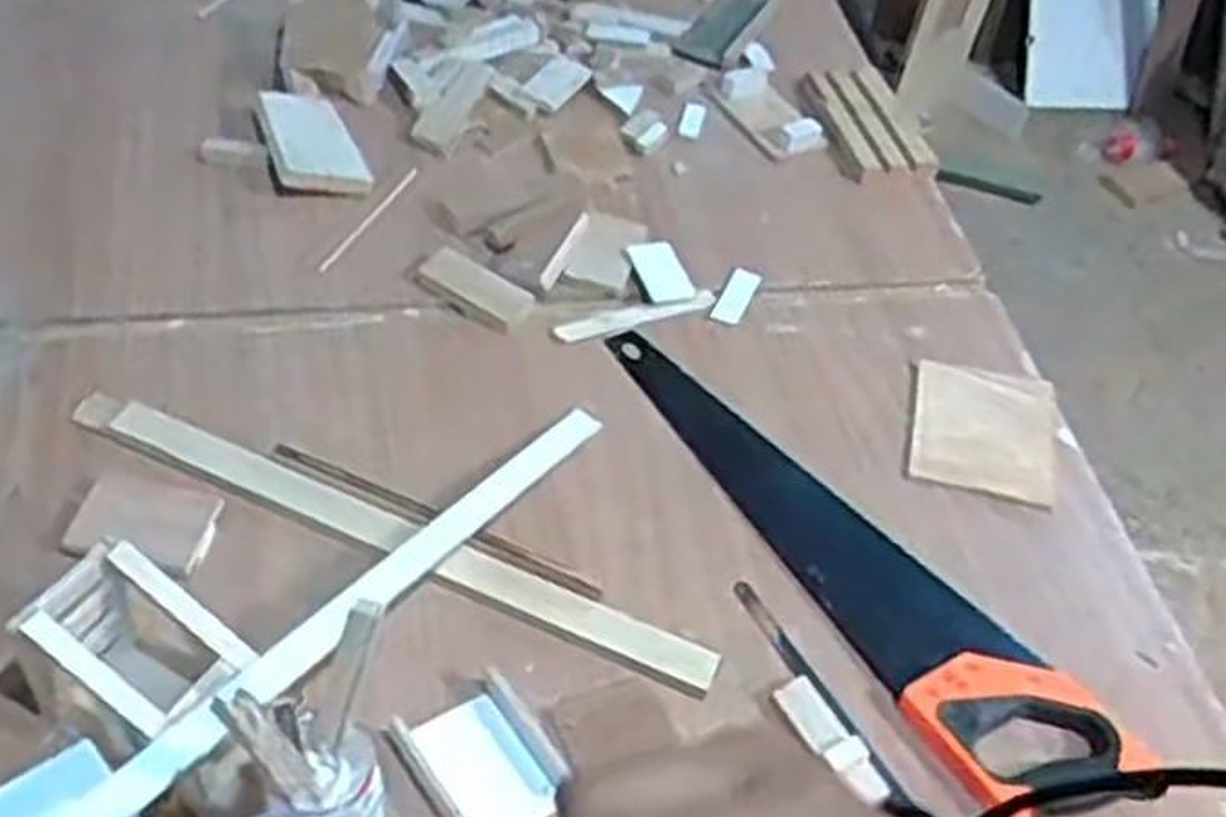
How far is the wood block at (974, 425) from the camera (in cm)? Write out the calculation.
Edges: (910, 420), (1056, 447)
Physical size ≈ 12.1 cm
Size in pixels = √((1056 - 910)² + (447 - 420)²) = 148 px
Focal length ≈ 1280 px
Distance = focal length × physical size / size in pixels = 1280 × 12.1 / 148 = 104.6 cm
